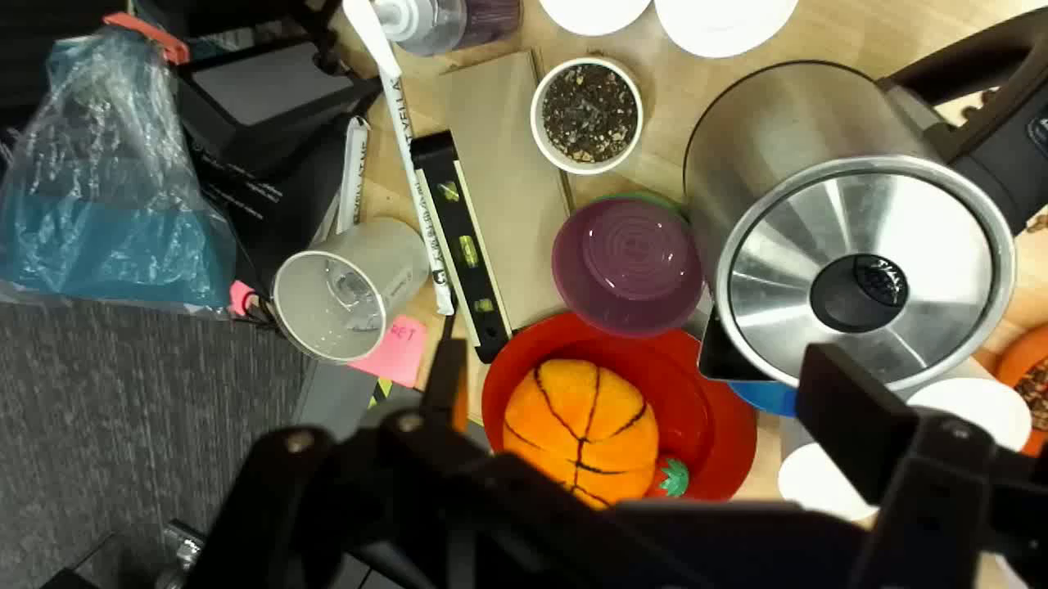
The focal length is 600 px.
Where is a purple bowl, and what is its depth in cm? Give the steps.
Position in the image: (627, 271)
Edges: (627, 200), (627, 336)
Size in the image = 336 - 200 = 136 px
Actual size ≈ 11.1 cm
Distance = focal length * actual size / size in the image = 600 * 11.1 / 136 = 49.0 cm
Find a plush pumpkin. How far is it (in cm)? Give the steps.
Position in the image: (580, 428)
Edges: (520, 384), (653, 472)
Size in the image = sqrt((653 - 520)^2 + (472 - 384)^2) = 159 px
Actual size ≈ 13.6 cm
Distance = focal length * actual size / size in the image = 600 * 13.6 / 159 = 51.3 cm
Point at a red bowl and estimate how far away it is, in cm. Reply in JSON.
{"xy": [707, 420], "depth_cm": 56.1}
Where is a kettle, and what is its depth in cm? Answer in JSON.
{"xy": [864, 203], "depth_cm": 24.3}
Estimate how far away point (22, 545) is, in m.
2.798
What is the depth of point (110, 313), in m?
2.005
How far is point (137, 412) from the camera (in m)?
2.179
